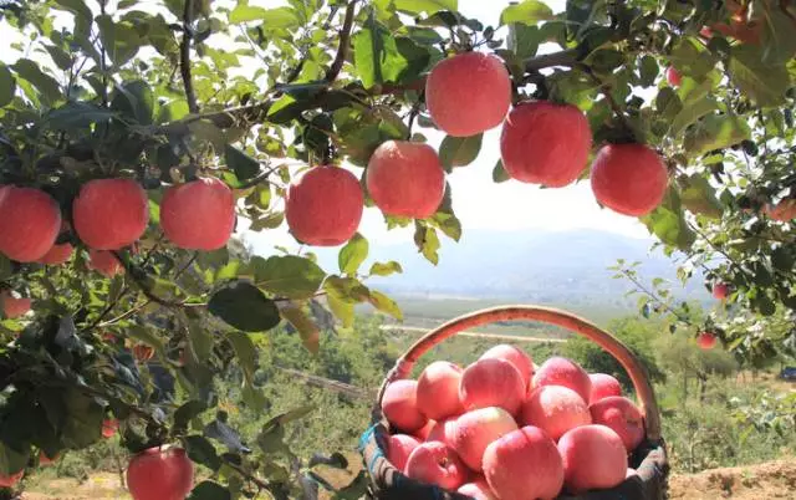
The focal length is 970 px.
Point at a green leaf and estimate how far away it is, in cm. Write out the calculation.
Position in the image: (244, 307)
Edge pixels: (213, 296), (279, 320)
Span in the image = sqrt((279 - 213)**2 + (320 - 296)**2) = 70 px
Real span ~ 7.0 cm
Distance from the camera = focal length * real span / span in the image = 970 * 7.0 / 70 = 97.0 cm
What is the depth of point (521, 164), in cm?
94.3
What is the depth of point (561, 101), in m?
0.934
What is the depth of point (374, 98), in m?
0.975
